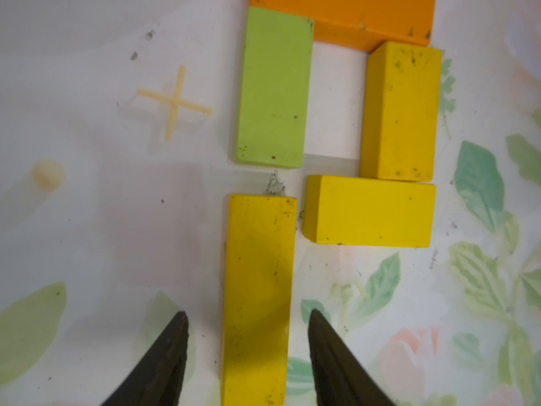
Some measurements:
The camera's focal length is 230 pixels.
Prompt: Would the jaws have to travel up or down in the wrist-cam image to be aimed directly at the orange block located at 357,24?
Response: up

Prompt: right shift needed to reach the small yellow block located at 357,210? Return a boolean.
Response: true

Prompt: Robot: what's my move to the green block located at 279,38 in my own frame, on all axes?
Response: right: 0.5 in; up: 4.0 in; forward: 2.1 in

